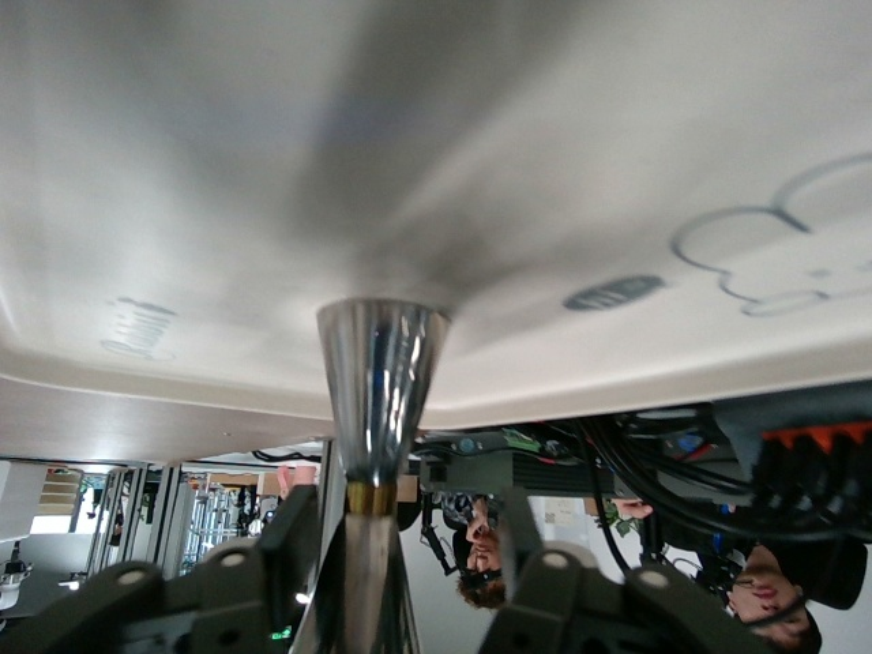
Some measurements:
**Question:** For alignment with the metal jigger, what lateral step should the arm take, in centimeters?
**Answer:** Left by 0.6 centimeters

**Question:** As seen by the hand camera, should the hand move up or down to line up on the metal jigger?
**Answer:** Up

